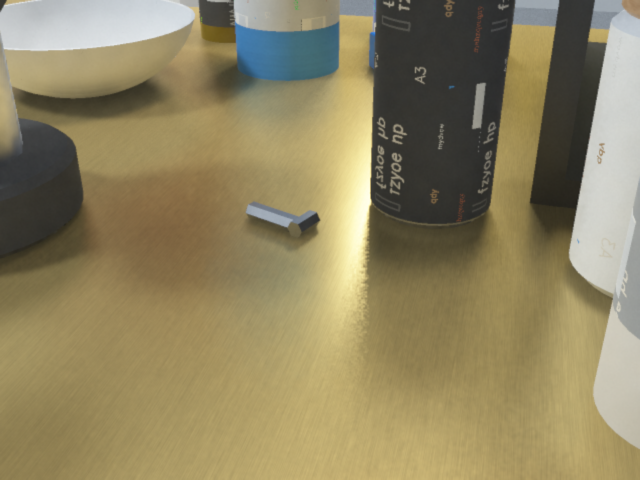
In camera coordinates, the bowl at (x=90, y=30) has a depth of 67.0 cm.
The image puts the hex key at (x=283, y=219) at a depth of 39.1 cm.
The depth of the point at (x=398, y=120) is 37.2 cm.
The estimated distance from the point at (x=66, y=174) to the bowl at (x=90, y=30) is 32.7 cm.
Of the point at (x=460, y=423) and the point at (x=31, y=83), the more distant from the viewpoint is the point at (x=31, y=83).
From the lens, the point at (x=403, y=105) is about 36.7 cm away.
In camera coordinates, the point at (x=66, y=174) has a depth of 39.0 cm.
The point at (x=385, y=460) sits 25.3 cm from the camera.
